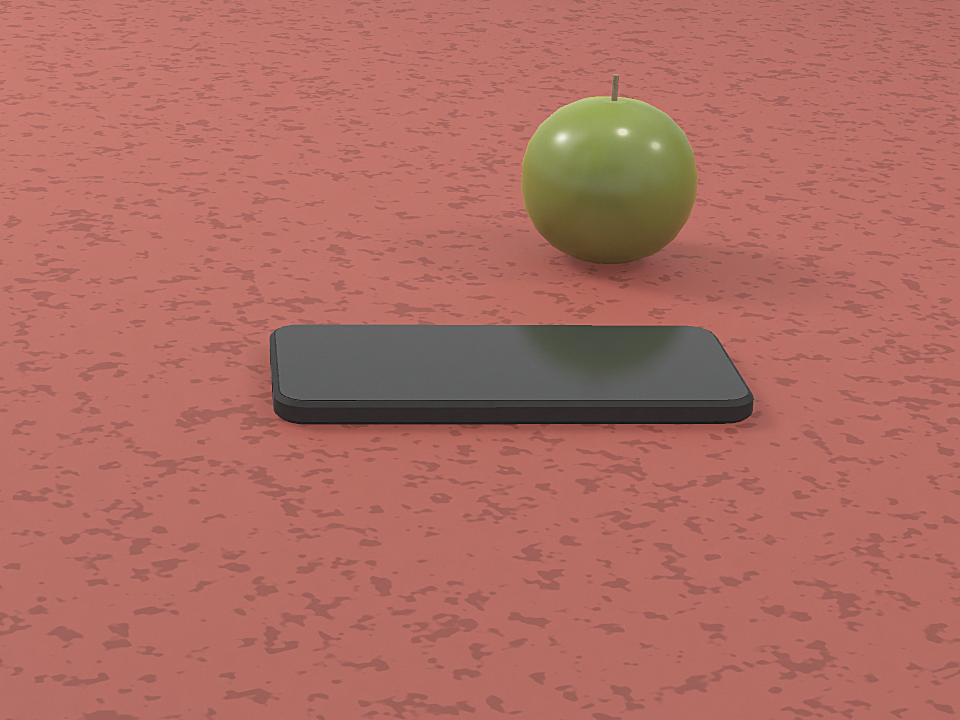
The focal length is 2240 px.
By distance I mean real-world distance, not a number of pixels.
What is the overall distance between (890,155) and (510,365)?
37.7 cm

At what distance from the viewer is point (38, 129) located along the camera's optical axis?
3.418 feet

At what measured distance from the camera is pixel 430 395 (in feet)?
2.367

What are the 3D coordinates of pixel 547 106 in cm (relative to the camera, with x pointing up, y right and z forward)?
(12.7, 3.4, 112.6)

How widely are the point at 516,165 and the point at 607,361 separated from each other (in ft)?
0.907

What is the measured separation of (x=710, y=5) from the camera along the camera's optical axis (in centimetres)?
138.8

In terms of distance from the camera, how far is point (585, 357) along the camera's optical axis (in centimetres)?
76.1

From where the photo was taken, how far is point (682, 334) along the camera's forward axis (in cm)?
78.7

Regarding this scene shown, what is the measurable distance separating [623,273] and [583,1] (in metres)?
0.540

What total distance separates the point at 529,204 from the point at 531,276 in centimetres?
2.9

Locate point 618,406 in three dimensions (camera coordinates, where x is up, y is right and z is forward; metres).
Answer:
(-0.015, 0.045, 0.724)

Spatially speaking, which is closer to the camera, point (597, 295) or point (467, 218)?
point (597, 295)

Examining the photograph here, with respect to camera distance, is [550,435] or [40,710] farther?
[550,435]

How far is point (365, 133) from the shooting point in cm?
106.1

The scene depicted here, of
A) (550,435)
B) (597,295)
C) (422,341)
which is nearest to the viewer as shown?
(550,435)

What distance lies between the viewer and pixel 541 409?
2.366ft

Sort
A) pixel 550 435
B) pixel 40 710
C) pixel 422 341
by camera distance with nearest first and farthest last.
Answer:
pixel 40 710
pixel 550 435
pixel 422 341

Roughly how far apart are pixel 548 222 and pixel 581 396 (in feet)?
0.507

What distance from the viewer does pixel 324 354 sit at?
753 mm

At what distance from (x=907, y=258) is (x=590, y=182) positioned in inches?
5.80

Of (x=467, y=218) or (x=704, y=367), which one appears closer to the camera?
(x=704, y=367)

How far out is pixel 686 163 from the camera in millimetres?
865

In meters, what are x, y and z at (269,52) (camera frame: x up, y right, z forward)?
(0.166, -0.114, 1.213)
